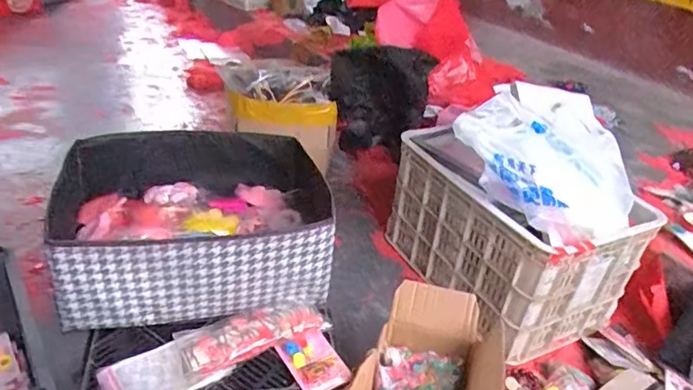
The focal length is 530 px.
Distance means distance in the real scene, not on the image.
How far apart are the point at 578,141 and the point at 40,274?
121.3 centimetres

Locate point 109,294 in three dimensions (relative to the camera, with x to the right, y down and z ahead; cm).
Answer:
(-34.6, 14.5, 77.7)

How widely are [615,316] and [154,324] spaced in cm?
99.6

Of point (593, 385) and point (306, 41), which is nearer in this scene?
point (593, 385)

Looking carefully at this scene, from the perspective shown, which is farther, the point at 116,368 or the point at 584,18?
the point at 584,18

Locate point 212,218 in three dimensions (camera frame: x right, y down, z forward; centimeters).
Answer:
(-23.6, 4.2, 93.8)

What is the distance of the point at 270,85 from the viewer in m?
1.505

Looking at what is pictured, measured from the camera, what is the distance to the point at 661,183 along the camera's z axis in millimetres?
1501

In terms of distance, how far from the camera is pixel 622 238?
1.030 meters

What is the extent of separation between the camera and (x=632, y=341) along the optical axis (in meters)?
1.178

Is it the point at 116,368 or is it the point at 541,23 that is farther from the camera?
the point at 541,23

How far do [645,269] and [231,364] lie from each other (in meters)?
0.937

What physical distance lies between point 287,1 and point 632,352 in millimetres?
1868

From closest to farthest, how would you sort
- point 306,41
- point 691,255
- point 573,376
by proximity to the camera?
point 573,376, point 691,255, point 306,41

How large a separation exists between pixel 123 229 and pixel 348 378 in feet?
1.499

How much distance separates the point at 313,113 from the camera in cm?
147.1

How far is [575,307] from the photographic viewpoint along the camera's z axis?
43.43 inches

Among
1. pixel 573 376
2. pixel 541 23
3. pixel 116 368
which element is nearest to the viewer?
pixel 116 368

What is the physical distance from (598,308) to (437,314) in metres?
0.490

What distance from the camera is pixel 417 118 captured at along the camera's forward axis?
1663 millimetres

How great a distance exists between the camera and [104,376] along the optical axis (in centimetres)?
74.6

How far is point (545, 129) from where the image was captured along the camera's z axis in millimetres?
1082

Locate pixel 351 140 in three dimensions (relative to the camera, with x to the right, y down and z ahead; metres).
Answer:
(0.017, -0.171, 1.670)
